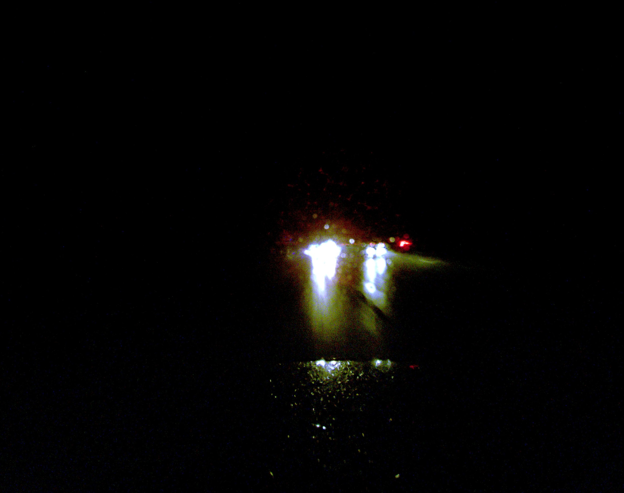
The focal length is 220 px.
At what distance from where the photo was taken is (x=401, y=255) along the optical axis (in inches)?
975

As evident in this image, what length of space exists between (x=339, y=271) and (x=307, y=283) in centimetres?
411

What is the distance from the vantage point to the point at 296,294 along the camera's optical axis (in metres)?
7.45

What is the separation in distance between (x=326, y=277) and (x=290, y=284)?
2.34 meters

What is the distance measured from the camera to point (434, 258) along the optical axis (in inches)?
729

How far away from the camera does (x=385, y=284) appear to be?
29.1ft

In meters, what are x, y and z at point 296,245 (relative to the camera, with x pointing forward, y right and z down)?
(65.96, -5.01, -1.14)

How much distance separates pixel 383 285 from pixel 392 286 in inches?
12.6

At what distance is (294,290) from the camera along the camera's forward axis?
26.8 ft

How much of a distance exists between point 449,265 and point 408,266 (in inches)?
107

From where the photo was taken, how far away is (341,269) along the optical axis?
14.5 m

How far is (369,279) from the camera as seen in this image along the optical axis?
1014 centimetres

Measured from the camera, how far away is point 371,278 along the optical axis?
10.4 m

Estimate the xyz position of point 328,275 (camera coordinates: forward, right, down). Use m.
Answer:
(11.45, 0.78, 1.41)

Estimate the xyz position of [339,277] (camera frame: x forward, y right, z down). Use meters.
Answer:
(11.16, 1.36, 1.45)

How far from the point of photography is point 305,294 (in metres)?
7.50

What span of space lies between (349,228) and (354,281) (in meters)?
7.28
